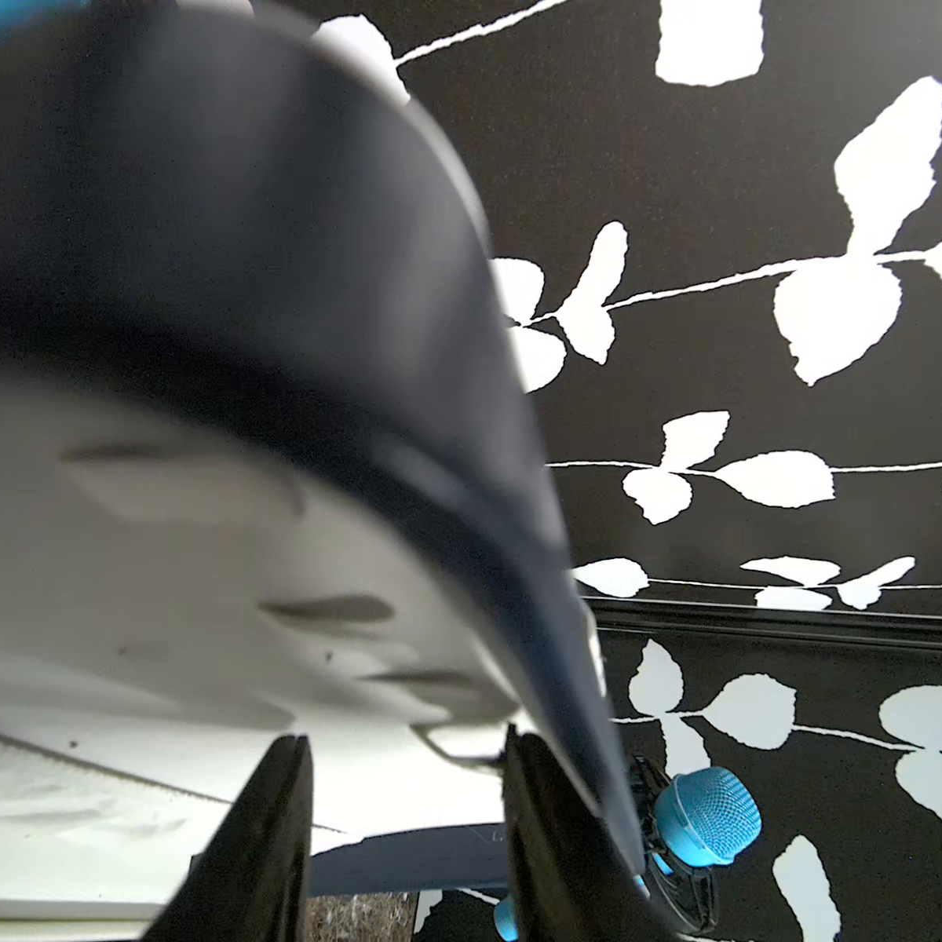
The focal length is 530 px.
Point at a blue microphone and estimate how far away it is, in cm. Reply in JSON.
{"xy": [704, 809], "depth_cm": 33.1}
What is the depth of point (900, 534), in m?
0.518
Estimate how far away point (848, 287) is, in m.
0.350
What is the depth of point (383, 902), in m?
0.480
